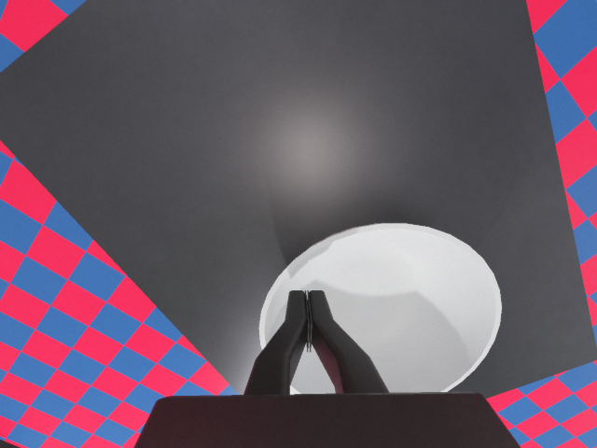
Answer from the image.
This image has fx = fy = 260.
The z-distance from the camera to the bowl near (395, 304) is nineteen centimetres.
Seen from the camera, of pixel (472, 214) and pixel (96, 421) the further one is pixel (96, 421).
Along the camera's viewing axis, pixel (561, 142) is fifteen centimetres out.
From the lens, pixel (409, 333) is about nineteen centimetres away.
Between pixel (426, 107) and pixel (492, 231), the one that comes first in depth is pixel (426, 107).
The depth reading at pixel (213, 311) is twenty centimetres.
